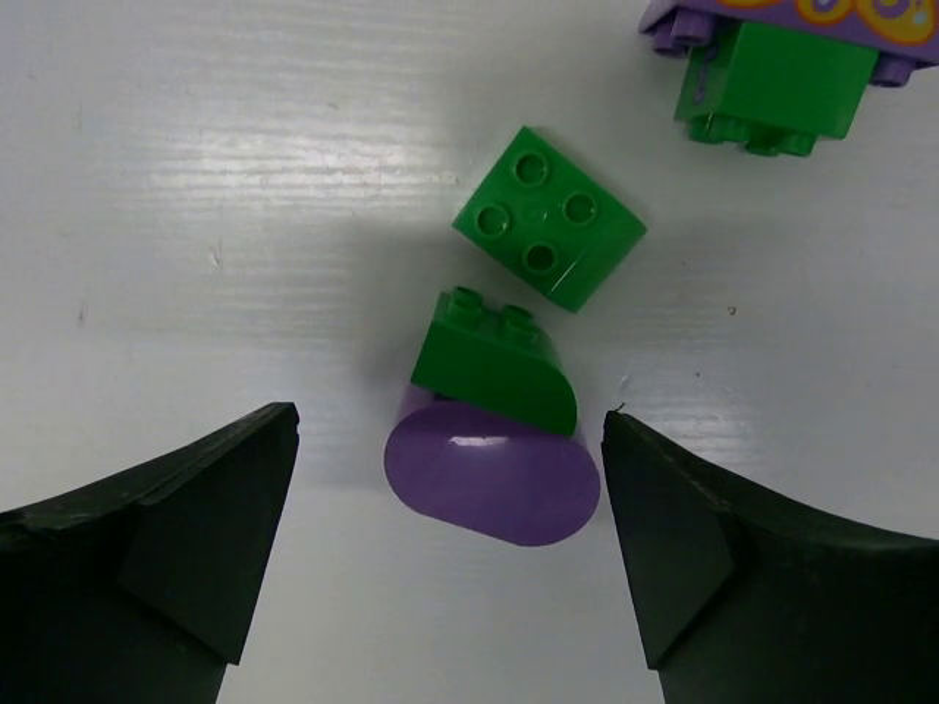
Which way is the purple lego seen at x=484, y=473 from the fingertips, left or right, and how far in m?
right: 0.010 m
